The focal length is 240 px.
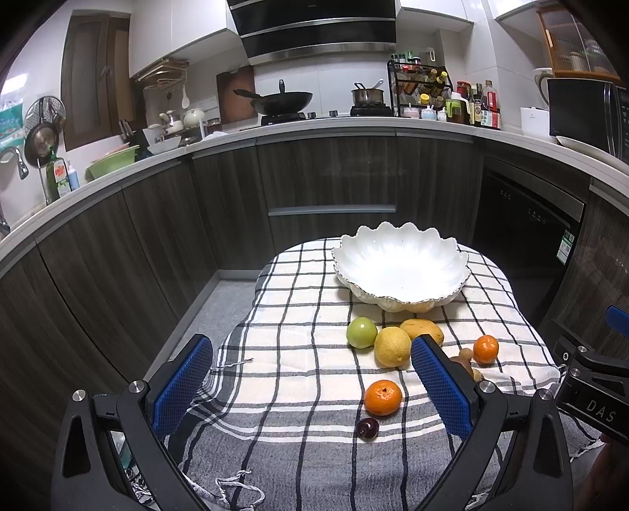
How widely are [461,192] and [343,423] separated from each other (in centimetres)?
104.3

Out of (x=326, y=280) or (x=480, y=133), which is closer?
(x=326, y=280)

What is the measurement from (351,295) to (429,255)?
219mm

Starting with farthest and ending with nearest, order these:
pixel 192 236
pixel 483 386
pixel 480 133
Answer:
1. pixel 192 236
2. pixel 480 133
3. pixel 483 386

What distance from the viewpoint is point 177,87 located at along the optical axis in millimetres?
1121

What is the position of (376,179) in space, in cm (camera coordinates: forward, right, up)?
(94.9, 27.4, 37.1)

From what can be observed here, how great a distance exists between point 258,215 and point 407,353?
38.77 inches

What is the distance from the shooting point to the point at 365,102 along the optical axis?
0.96 m

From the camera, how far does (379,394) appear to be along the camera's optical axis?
0.25m

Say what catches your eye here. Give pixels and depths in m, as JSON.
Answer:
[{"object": "dark plum", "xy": [366, 427], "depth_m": 0.229}, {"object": "white scalloped bowl", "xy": [401, 267], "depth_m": 0.521}, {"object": "floor", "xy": [220, 307], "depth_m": 1.205}]

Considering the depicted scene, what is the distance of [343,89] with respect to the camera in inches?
46.00

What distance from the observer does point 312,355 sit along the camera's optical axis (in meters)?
0.36

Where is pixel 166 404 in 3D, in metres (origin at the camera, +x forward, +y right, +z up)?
(0.061, -0.049, -0.046)

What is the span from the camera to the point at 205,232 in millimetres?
1207

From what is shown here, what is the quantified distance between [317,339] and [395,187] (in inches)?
31.78

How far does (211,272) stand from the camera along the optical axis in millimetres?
1293

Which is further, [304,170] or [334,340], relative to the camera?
[304,170]

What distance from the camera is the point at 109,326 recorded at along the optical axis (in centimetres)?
59.3
